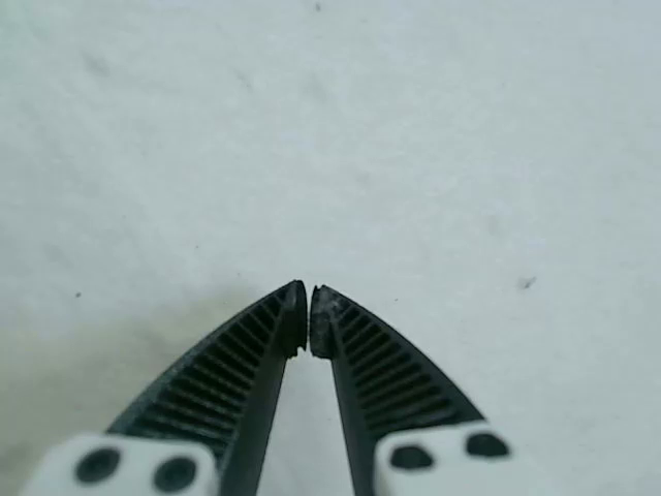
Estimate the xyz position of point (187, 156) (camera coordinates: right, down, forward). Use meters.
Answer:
(-0.042, -0.026, 0.145)

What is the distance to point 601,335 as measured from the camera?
0.580ft

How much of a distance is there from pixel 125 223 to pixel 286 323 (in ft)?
0.197

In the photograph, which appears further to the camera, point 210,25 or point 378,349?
point 210,25

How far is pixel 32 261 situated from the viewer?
0.133 m

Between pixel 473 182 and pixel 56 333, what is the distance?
141mm

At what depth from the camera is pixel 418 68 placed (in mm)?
166

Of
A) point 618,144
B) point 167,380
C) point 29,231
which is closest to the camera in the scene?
point 167,380

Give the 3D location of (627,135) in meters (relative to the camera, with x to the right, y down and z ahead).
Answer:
(0.120, -0.041, 0.186)

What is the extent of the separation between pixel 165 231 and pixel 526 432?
141 millimetres

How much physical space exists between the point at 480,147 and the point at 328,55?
0.206 ft

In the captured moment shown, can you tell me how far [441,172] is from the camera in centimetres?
16.5

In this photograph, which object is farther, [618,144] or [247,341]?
[618,144]

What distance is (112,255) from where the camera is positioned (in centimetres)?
13.8

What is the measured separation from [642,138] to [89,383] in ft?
0.713

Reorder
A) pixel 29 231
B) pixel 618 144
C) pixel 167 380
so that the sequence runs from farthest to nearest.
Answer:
pixel 618 144 → pixel 29 231 → pixel 167 380

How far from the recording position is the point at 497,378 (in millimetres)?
166

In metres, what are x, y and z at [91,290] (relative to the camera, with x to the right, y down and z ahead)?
(-0.067, 0.014, 0.136)

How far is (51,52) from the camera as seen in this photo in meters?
0.139

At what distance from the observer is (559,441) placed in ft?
0.556

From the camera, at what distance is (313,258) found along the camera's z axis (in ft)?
0.504

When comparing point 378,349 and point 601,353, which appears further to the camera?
point 601,353

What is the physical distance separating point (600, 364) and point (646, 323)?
0.027m
